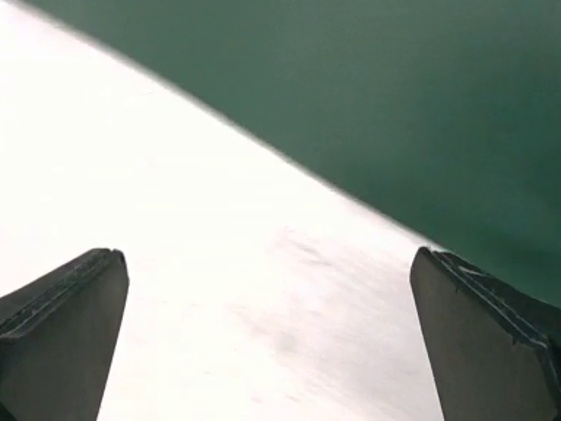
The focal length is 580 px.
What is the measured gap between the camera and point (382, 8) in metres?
0.209

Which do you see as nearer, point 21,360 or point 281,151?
point 21,360

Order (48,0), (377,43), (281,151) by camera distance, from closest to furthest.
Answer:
(377,43) < (281,151) < (48,0)

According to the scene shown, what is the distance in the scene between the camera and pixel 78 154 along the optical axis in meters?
0.272

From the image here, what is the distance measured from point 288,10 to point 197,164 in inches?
2.99

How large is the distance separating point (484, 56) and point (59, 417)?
174mm

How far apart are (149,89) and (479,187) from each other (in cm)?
14.4

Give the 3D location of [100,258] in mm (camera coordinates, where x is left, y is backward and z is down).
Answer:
(40, -129, 10)

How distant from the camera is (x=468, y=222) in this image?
21.6cm

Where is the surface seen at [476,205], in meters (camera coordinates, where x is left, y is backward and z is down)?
(-0.072, -0.213, -0.002)

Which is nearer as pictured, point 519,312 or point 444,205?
point 519,312

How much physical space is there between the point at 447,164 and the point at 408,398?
0.098 metres

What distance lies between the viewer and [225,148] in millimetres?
244

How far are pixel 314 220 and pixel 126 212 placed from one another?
9.2cm

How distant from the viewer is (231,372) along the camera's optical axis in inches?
10.52

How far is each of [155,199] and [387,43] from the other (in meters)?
0.124

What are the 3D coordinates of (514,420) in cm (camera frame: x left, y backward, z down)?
(-3.6, -8.9, 3.2)

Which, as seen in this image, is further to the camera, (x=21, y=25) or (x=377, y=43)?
(x=21, y=25)

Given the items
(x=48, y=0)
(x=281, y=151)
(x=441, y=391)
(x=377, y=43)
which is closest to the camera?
(x=441, y=391)

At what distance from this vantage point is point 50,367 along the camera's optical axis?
0.098m

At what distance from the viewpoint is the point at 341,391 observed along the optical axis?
0.250 m

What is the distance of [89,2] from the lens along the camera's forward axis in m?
0.249

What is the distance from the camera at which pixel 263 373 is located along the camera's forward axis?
261 millimetres
